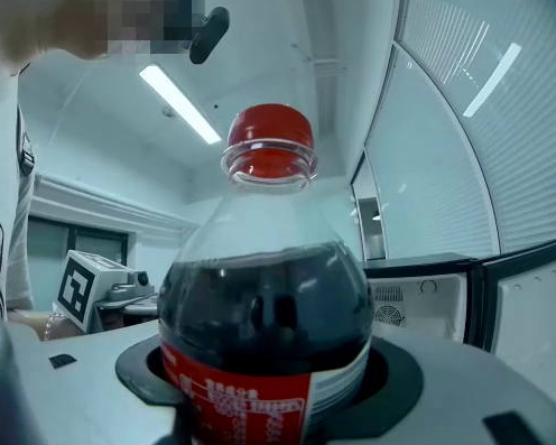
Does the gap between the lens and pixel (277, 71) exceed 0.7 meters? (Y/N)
Y

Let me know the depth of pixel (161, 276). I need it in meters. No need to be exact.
Roughly 2.4 meters.

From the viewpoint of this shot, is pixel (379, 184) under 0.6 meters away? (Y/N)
N

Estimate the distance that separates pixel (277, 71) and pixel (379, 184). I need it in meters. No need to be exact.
Just about 1.7 meters.

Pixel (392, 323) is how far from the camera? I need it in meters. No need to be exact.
0.4 meters from the camera.

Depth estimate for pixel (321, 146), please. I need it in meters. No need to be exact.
2.7 meters.

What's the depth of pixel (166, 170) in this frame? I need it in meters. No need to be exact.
The camera is 2.6 meters from pixel (166, 170).

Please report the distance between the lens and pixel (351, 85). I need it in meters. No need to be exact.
1.4 meters, roughly.

